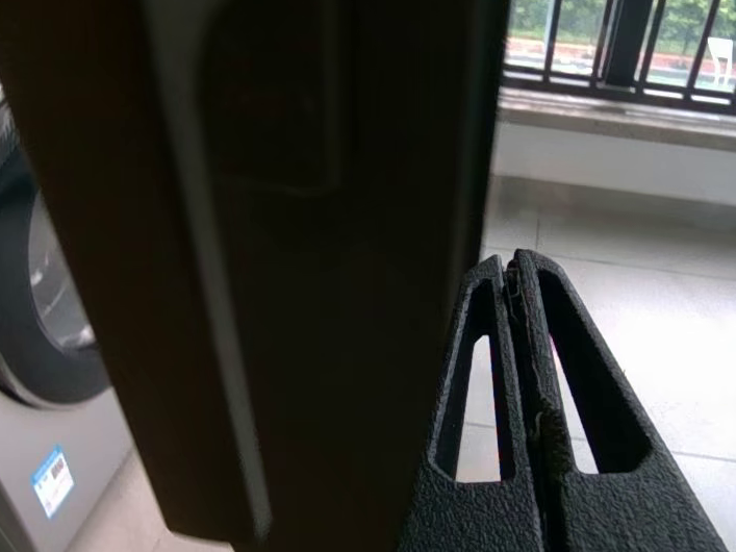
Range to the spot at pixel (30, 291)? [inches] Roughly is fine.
roughly 36 in

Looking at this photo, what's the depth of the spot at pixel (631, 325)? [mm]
roughly 1530 mm

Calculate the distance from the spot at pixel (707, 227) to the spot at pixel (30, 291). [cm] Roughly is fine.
roughly 165 cm

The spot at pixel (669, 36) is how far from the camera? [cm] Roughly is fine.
roughly 177 cm

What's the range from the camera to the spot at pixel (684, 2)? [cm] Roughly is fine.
roughly 171 cm

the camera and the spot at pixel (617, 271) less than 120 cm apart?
no

